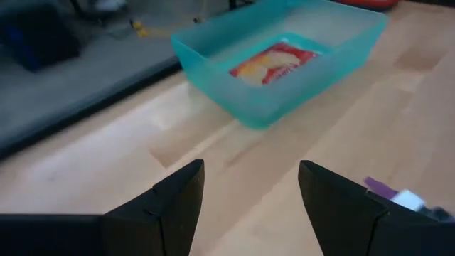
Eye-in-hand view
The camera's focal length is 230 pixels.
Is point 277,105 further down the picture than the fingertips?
no
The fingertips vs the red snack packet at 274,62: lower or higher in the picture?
lower
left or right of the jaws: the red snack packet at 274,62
right
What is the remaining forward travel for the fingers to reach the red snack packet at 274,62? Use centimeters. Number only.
27
